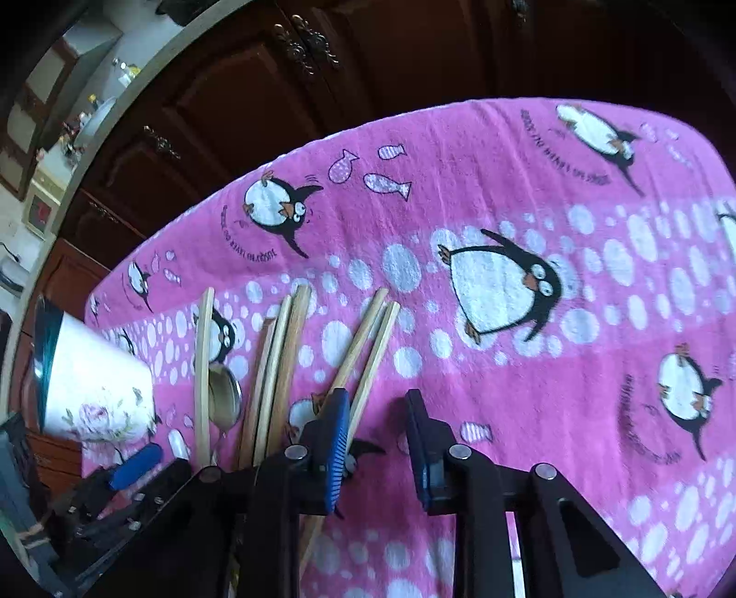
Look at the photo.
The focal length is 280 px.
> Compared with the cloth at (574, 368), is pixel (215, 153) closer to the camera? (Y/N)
N
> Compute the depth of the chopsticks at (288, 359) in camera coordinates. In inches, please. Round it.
6
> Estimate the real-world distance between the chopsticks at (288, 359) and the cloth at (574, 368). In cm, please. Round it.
14
